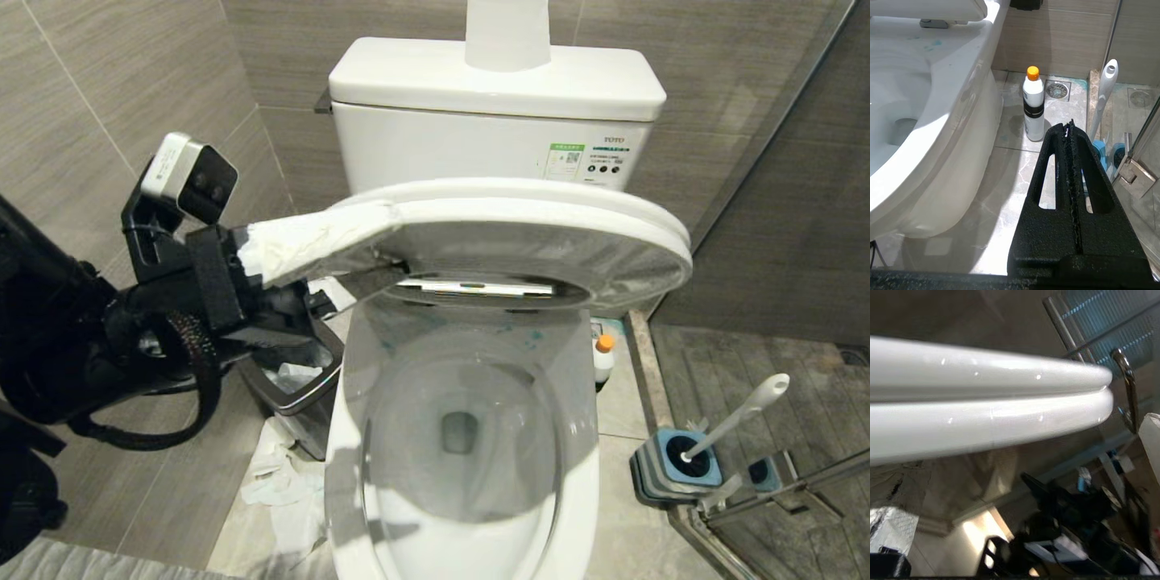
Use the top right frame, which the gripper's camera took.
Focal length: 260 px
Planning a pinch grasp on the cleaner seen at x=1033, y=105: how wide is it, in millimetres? 59 mm
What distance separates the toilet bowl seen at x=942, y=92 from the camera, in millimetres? 465 mm
